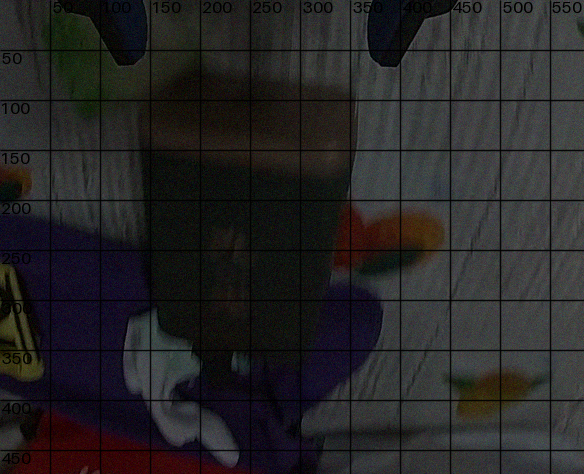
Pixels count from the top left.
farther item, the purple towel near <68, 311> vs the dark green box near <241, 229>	purple towel
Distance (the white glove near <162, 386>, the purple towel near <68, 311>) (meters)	0.094
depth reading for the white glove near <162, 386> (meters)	0.305
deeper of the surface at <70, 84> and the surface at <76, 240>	surface at <76, 240>
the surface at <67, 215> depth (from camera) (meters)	0.267
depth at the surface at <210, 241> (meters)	0.179
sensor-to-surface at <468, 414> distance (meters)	0.333
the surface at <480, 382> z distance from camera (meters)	0.309
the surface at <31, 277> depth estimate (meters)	0.302
